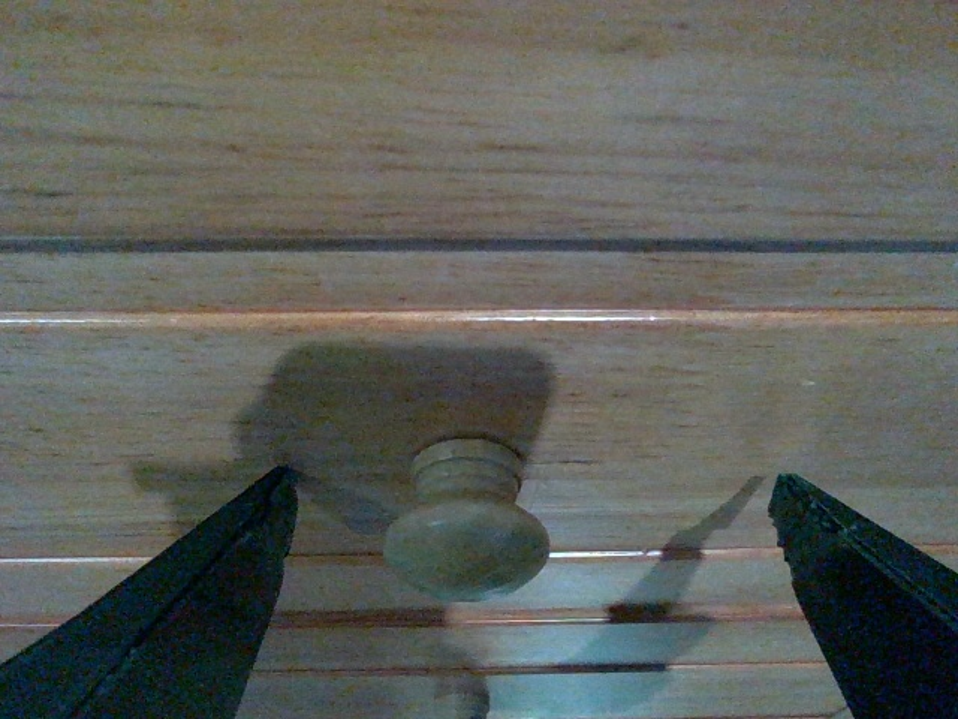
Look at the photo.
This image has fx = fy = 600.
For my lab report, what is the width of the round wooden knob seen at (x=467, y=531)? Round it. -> 0.02 metres
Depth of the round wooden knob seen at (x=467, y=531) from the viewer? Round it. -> 0.08 metres
